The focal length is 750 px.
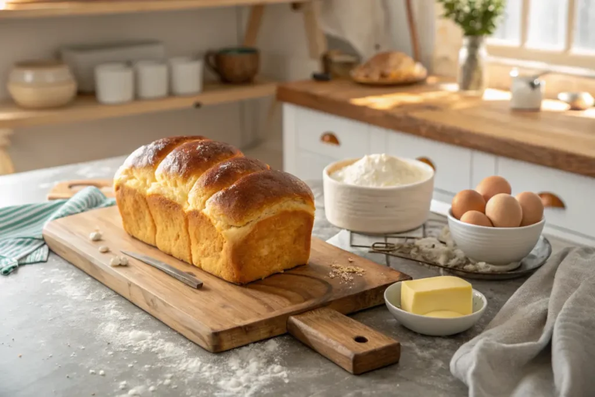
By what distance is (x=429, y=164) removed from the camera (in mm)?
2348

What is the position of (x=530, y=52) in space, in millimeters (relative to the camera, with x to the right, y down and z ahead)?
(871, -546, 2795)

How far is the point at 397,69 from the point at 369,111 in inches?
15.6

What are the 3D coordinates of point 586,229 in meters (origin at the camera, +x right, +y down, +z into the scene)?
(0.73, 0.08, 1.89)

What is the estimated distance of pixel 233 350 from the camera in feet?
3.14

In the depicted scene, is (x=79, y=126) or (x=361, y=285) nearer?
(x=361, y=285)

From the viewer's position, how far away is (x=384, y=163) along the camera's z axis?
50.6 inches

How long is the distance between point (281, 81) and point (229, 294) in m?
2.77

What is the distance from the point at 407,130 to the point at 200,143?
1202 millimetres

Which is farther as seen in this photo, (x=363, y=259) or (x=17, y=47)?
(x=17, y=47)

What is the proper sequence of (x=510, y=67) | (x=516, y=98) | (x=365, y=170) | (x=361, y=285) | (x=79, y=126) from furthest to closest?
(x=79, y=126), (x=510, y=67), (x=516, y=98), (x=365, y=170), (x=361, y=285)

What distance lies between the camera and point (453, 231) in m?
1.16

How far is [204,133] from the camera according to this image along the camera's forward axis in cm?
379

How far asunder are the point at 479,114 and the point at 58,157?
1.95 meters

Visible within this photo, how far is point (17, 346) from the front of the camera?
98cm

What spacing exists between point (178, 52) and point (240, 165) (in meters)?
2.56

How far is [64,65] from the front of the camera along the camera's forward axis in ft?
9.21

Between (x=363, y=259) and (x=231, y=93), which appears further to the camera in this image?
(x=231, y=93)

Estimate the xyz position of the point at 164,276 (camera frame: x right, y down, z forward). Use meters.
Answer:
(-0.20, 0.12, 1.14)

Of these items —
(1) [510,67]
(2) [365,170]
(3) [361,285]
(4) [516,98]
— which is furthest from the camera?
(1) [510,67]

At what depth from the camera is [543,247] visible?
1225 millimetres

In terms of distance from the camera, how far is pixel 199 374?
89 cm

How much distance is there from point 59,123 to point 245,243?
2.22 m
